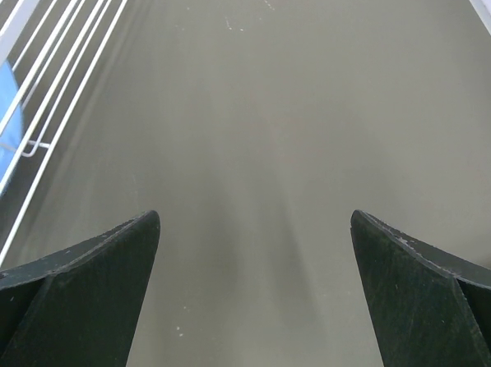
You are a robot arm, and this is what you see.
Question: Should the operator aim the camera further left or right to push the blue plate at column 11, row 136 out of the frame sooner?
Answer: Right.

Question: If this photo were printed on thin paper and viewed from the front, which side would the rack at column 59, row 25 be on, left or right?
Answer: Left.

